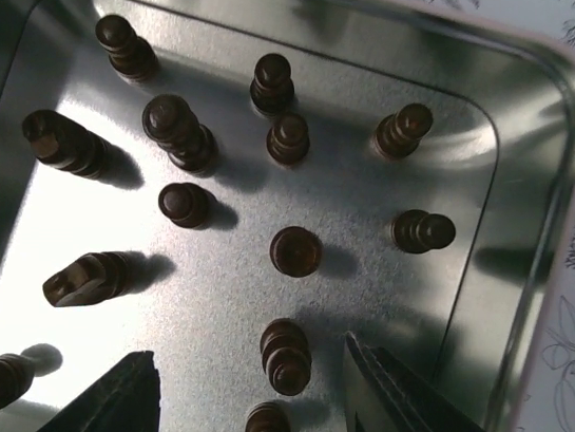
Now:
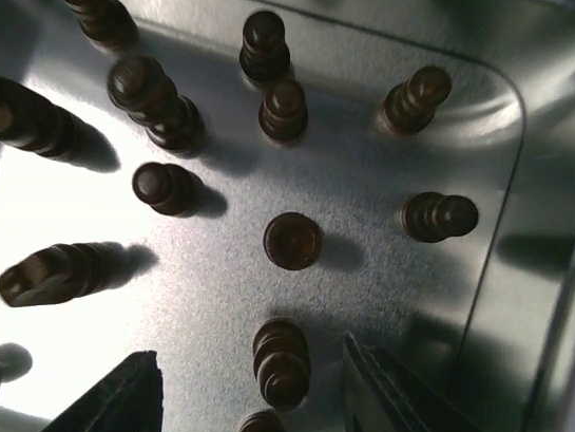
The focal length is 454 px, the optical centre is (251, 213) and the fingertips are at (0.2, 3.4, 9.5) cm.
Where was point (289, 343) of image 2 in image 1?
[292, 340]
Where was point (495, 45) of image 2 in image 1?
[472, 84]
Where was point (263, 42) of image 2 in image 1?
[272, 81]
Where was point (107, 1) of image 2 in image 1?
[136, 41]
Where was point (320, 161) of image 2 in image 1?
[319, 181]
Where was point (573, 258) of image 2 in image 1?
[532, 268]
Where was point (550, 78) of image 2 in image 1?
[518, 114]
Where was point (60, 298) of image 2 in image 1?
[94, 300]
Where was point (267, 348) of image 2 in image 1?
[273, 345]
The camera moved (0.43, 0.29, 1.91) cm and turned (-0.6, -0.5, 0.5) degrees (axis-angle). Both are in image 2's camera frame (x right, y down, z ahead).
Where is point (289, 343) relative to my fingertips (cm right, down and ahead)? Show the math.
In image 1: (292, 340)
Lens distortion: small
Corrected for the turn = (292, 340) rotated by (0.6, 0.5, -0.5) degrees = (297, 335)
Shift in x = 297 - 289 = 8 px, too small to triangulate
Depth by eye ≈ 11.7 cm
Right of the camera = (x - centre x) × depth / focal length = (289 - 251) × 11.7 / 454 = 1.0 cm
Down from the camera = (y - centre y) × depth / focal length = (343 - 213) × 11.7 / 454 = 3.4 cm
Offset = (right, down, depth) - fingertips = (1.0, 3.4, 11.7) - (0.2, 3.4, 9.5) = (0.8, 0.0, 2.2) cm
Would closing now pinch that exact spot? no
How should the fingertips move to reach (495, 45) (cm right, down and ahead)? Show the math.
In image 1: (472, 84)
Lens distortion: small
Corrected for the turn = (472, 84) rotated by (0.6, 0.5, -0.5) degrees = (476, 76)
Shift in y = 76 - 45 = 31 px
Pixels from centre = 76 - 213 = -137 px
Depth = (focal length × move down - pixels from centre × move ahead) / shift = (454 × 0.29 - (-137) × 1.91) / 31 = (131.66 - (-261.67)) / 31 = 393.33 / 31 = 12.7 cm
Right of the camera = (x - centre x) × depth / focal length = (495 - 251) × 12.7 / 454 = 6.8 cm
Down from the camera = (y - centre y) × depth / focal length = (45 - 213) × 12.7 / 454 = -4.7 cm
Offset = (right, down, depth) - fingertips = (6.8, -4.7, 12.7) - (0.2, 3.4, 9.5) = (6.6, -8.1, 3.2) cm
Would closing now pinch that exact spot? no
